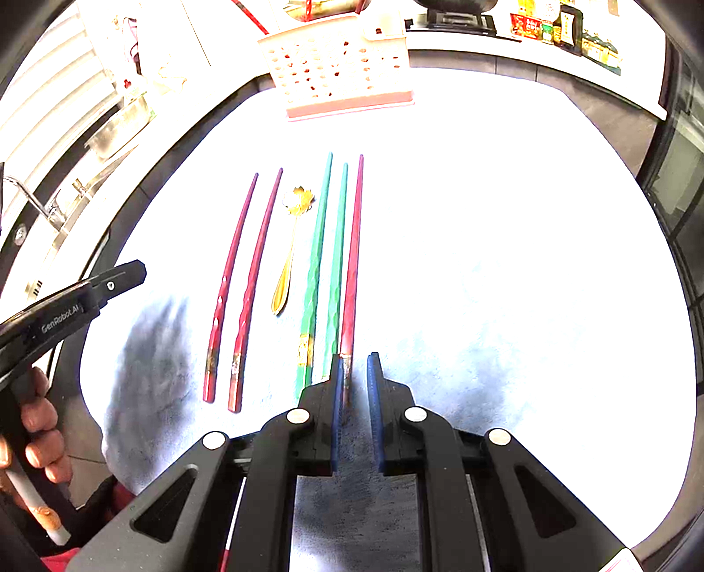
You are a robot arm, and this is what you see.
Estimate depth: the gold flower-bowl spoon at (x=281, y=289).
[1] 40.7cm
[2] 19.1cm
2
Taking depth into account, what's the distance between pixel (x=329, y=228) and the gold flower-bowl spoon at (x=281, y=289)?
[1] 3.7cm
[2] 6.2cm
2
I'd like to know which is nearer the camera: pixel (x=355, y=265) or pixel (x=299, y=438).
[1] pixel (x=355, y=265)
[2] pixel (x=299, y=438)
2
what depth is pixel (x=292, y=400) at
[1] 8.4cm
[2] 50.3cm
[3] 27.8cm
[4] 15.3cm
4
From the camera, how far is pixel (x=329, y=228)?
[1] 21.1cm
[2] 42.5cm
1
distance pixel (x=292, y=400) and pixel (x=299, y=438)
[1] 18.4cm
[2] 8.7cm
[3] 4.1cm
2
